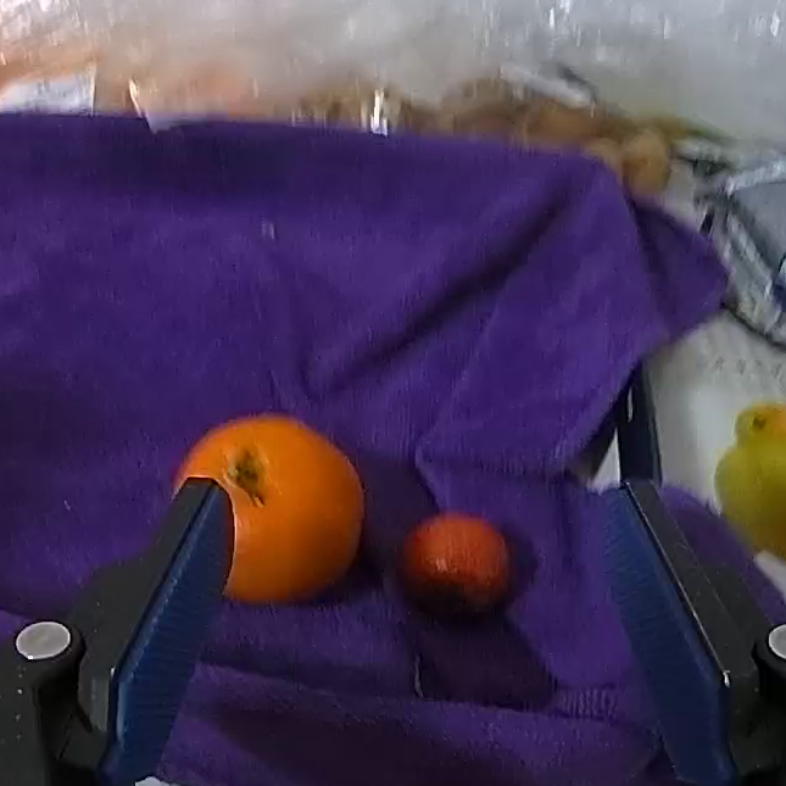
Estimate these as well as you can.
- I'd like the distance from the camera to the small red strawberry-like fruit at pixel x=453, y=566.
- Approximately 0.153 m.
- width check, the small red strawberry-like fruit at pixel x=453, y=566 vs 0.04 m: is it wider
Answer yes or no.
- No.
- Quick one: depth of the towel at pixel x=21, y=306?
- The towel at pixel x=21, y=306 sits about 0.234 m away.
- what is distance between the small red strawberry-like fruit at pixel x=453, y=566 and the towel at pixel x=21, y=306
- About 0.174 m.
